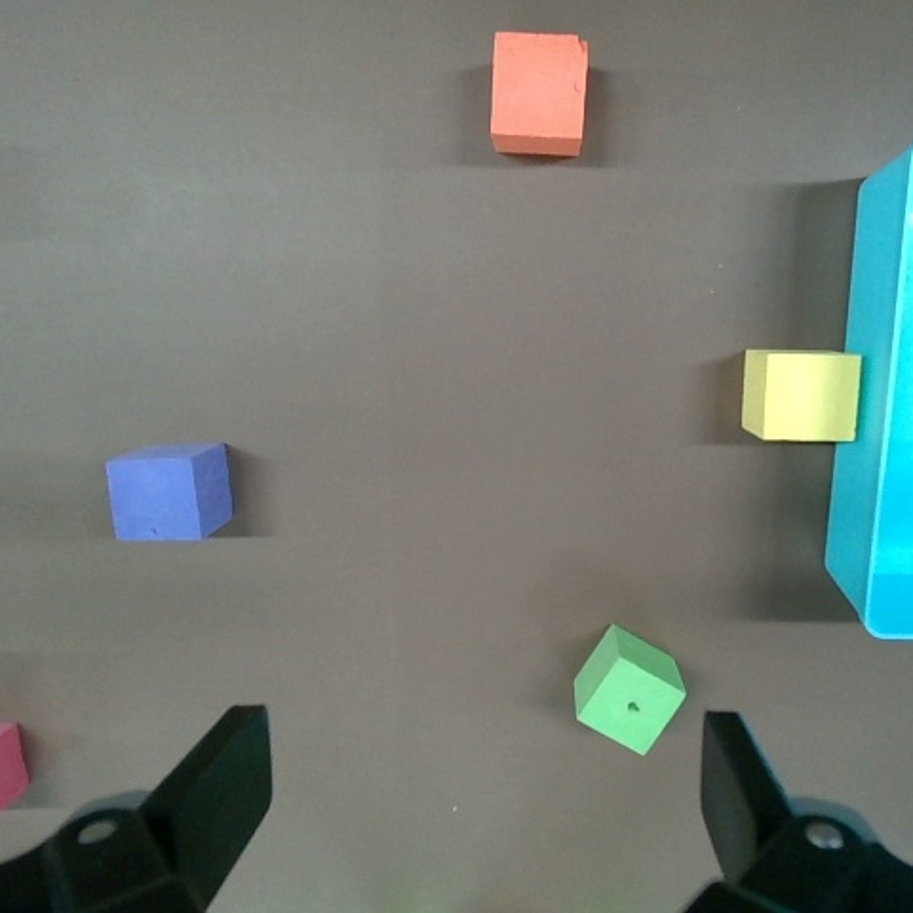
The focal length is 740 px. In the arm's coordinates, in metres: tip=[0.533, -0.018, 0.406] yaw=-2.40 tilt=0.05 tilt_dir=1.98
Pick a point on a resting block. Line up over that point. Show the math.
Resting block: at (170, 489)
Going straight down, the gripper lands at: (530, 448)
Error right in the image ≈ -0.253 m
Error up in the image ≈ -0.019 m
Image right, in the arm's axes = (cos(yaw), sin(yaw)) = (cos(-2.40), sin(-2.40)) = (-0.737, -0.675)
Image up, in the arm's axes = (-sin(yaw), cos(yaw)) = (0.675, -0.737)
Move = error right × image right + error up × image up = -0.253 × (-0.737, -0.675) + (-0.019) × (0.675, -0.737) = (0.174, 0.185) m
Goal = tip + move = (0.533, -0.018) + (0.174, 0.185) = (0.707, 0.167) m
Length of the move = √(0.174² + 0.185²) = 0.254 m
Lined up before the move (within 0.02 m)? 0.254 ≥ 0.02, so no
